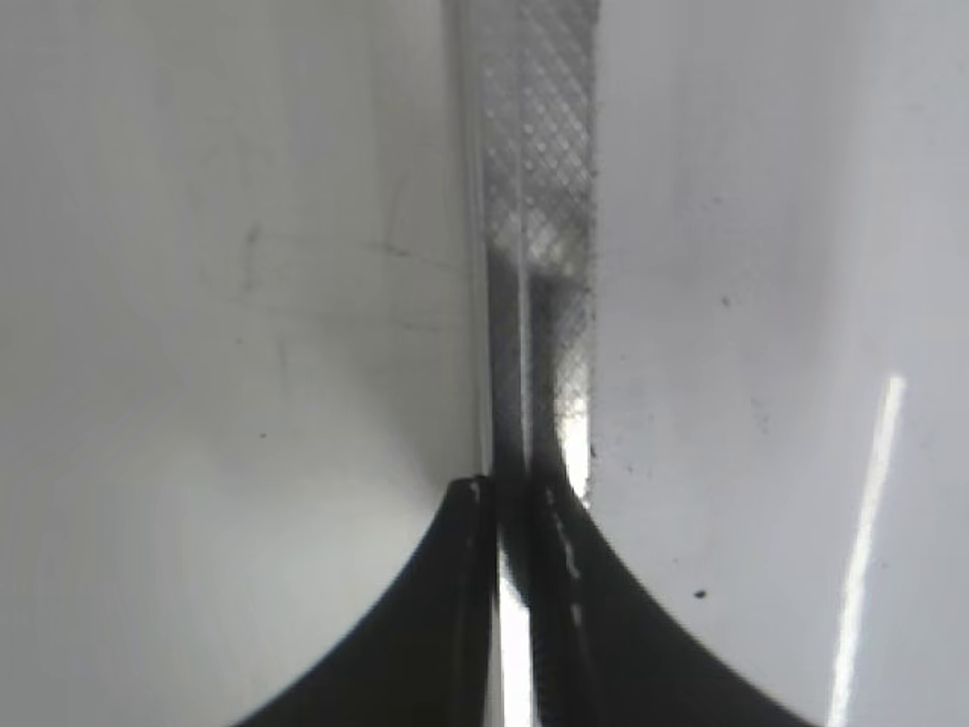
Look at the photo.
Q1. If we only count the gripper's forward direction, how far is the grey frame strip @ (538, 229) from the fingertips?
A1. 0.012 m.

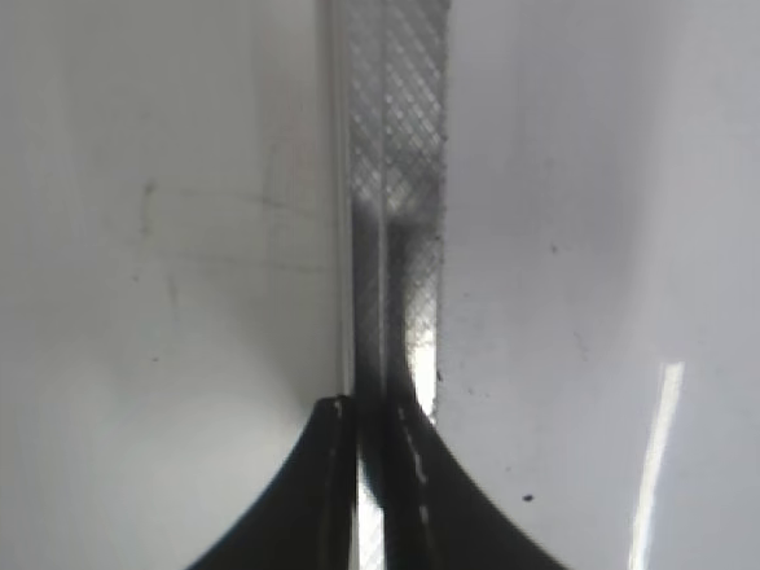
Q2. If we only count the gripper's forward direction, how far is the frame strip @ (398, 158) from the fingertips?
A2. 0.011 m.

